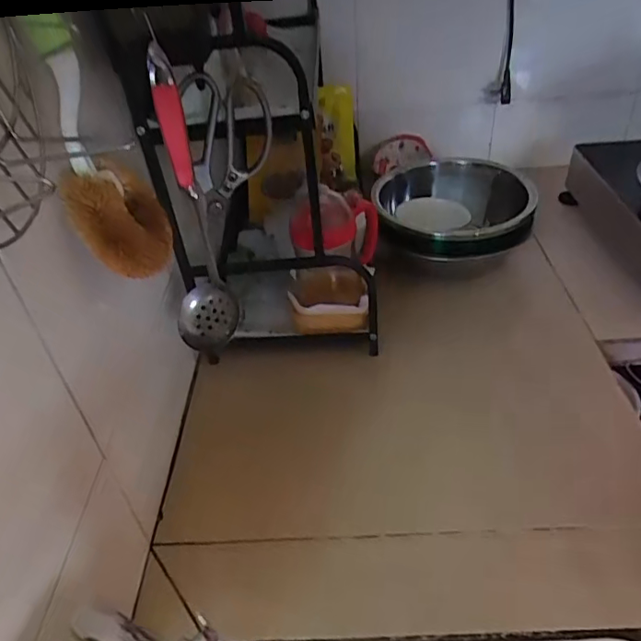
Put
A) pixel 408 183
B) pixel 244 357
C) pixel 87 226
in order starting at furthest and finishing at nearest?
pixel 408 183 > pixel 244 357 > pixel 87 226

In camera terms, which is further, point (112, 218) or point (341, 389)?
point (341, 389)

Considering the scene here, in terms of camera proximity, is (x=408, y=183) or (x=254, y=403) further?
(x=408, y=183)

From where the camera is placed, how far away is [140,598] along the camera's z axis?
1.620ft

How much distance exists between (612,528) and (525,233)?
38.7 cm

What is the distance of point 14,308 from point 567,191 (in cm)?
84.9

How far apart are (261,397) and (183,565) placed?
25.1 cm

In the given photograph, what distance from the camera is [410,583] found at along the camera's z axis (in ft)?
1.68

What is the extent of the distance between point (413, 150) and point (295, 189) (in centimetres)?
22.7

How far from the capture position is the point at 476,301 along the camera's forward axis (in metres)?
0.83

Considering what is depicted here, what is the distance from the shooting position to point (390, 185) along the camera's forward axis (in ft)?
2.78

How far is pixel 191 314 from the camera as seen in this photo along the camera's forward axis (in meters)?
0.55

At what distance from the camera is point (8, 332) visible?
0.34 m

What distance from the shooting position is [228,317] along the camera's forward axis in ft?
1.84

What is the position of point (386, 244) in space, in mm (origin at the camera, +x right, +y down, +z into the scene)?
(93, -107, 776)

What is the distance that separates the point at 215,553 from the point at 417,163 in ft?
2.40

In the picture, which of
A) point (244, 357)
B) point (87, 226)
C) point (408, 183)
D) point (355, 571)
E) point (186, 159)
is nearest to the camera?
point (87, 226)

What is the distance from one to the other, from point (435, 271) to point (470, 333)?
131mm

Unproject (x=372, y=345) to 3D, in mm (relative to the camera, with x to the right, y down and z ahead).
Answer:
(65, 31, 683)

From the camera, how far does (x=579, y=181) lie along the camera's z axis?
891mm

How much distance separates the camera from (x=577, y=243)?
918 mm

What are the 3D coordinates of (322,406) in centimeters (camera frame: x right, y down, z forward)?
(0.3, 11.4, 72.9)

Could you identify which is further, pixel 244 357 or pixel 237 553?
pixel 244 357
